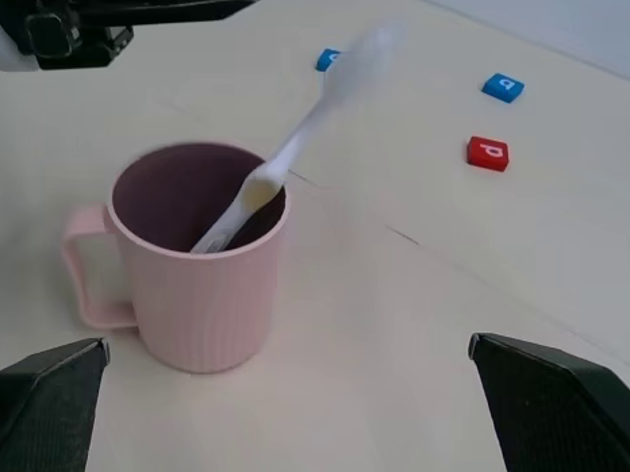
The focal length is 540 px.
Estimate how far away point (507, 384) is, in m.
0.091
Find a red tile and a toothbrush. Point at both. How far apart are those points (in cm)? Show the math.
Red tile: pixel (490, 153), depth ≈ 42.8 cm
Toothbrush: pixel (291, 148), depth ≈ 23.1 cm
Difference across the image ≈ 17.7 cm
Depth difference = 42.8 − 23.1 = 19.7 cm
Total distance = √(difference across the image² + depth difference²) = √(17.7² + 19.7²) = 26.5 cm
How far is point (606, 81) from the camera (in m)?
0.536
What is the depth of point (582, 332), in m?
0.330
